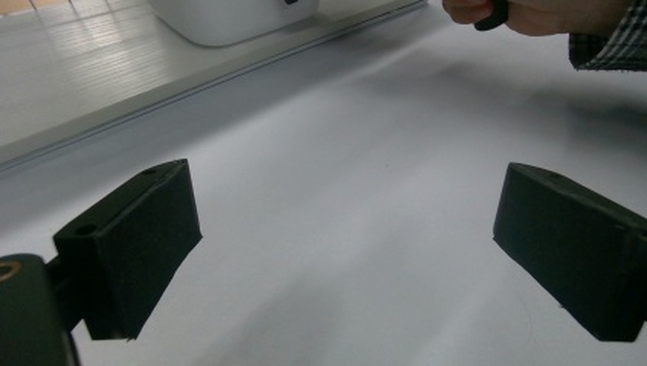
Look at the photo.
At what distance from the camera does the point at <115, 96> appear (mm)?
194 millimetres
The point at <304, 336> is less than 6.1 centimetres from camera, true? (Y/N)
N
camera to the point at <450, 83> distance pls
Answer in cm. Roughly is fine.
25 centimetres
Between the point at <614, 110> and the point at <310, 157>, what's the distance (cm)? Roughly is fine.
23 centimetres
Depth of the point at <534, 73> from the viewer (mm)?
268 millimetres
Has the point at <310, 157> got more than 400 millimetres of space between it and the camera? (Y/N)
N
